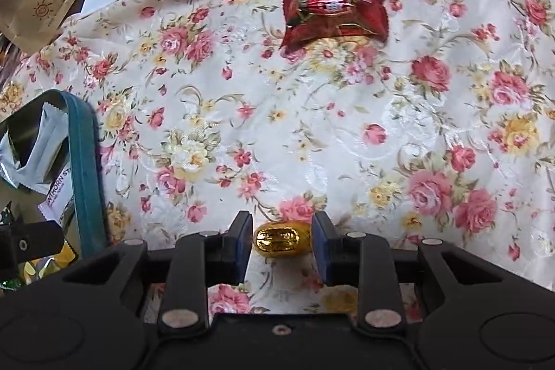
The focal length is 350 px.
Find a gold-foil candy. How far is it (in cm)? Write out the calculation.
Location: (281, 238)
Endpoints: (281, 222), (284, 257)
Size in pixels = √((284 - 281)² + (257 - 222)²) = 35 px
True size ≈ 2.2 cm
Depth = focal length · true size / size in pixels = 350 · 2.2 / 35 = 22.0 cm
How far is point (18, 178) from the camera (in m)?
0.262
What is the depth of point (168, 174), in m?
0.249
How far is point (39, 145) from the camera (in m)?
0.263
